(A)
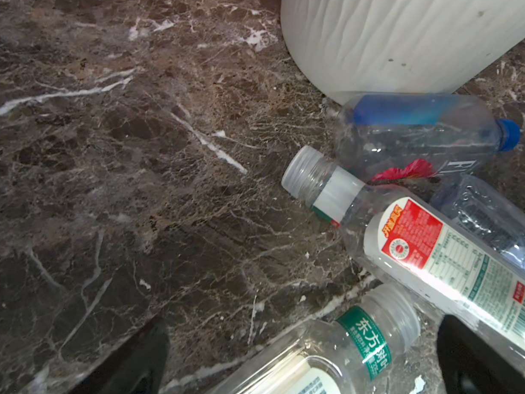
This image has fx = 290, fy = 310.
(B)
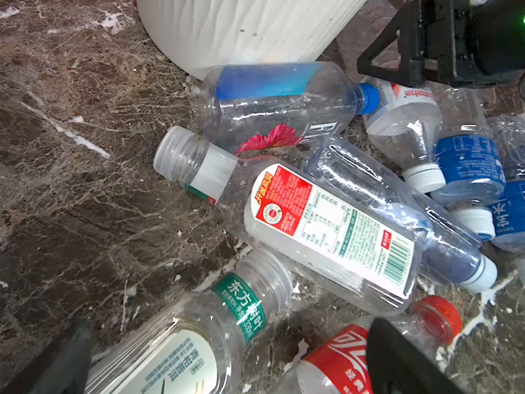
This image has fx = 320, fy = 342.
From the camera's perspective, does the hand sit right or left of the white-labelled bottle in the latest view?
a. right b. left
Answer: a
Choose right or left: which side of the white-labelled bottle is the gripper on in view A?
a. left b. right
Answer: a
